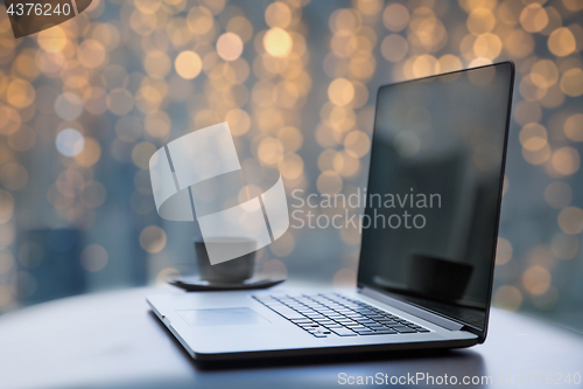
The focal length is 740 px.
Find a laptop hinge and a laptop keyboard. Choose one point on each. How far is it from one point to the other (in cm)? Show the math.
Laptop hinge: at (413, 310), depth ≈ 75.7 cm
Laptop keyboard: at (337, 314), depth ≈ 71.9 cm
Gap across the image ≈ 8.0 cm
Depth gap = 75.7 - 71.9 = 3.8 cm
Total distance = √(gap across the image² + depth gap²) = √(8.0² + 3.8²) = 8.9 cm
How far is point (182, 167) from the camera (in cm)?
111.9
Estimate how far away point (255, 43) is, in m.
1.13
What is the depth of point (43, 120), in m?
1.06
